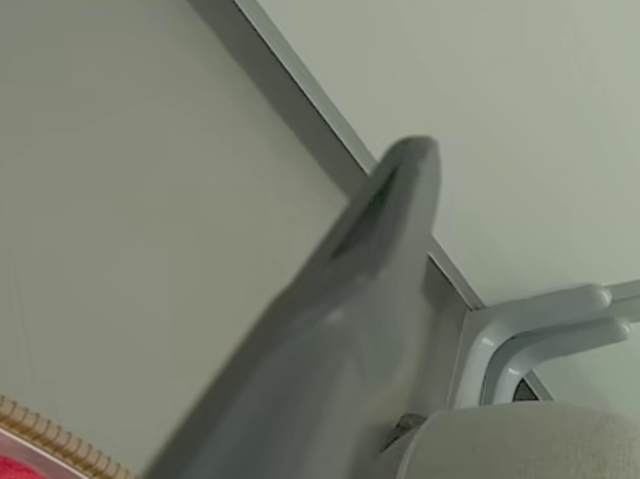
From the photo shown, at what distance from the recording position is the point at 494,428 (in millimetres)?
717

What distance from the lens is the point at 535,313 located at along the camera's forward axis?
0.975 metres

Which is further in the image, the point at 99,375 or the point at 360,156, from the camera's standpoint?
the point at 360,156

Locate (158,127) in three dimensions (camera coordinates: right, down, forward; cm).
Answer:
(-14.9, -11.1, 80.4)

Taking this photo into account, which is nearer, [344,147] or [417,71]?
[417,71]

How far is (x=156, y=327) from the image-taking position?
2.447 feet

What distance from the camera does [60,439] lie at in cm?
45.5

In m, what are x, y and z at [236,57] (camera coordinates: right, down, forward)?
(-0.090, -0.207, 0.910)

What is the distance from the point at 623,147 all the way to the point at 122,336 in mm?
511

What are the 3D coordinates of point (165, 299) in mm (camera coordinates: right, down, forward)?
(-131, 53, 760)

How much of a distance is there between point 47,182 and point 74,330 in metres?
0.122

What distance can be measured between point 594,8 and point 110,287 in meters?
0.495

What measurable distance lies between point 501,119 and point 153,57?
0.353 meters

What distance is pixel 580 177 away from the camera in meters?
0.810

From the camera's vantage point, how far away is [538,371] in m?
1.058

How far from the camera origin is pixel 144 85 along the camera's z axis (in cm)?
80.1

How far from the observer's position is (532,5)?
2.258 ft

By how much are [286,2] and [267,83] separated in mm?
152

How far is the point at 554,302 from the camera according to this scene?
0.958 m

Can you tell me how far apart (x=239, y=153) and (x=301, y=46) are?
0.139 m
